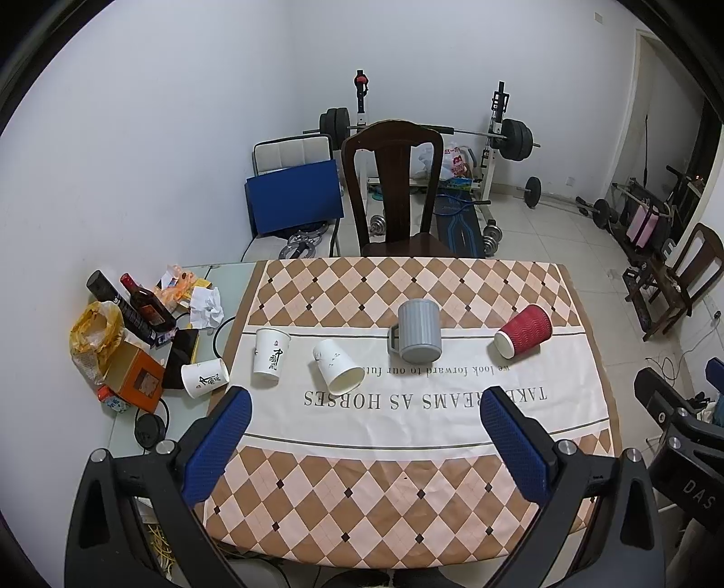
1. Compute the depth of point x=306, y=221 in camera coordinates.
about 1293 mm
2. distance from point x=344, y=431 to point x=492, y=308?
about 420 mm
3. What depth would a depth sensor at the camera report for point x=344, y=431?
about 456 mm
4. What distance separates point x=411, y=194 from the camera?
about 2260 mm
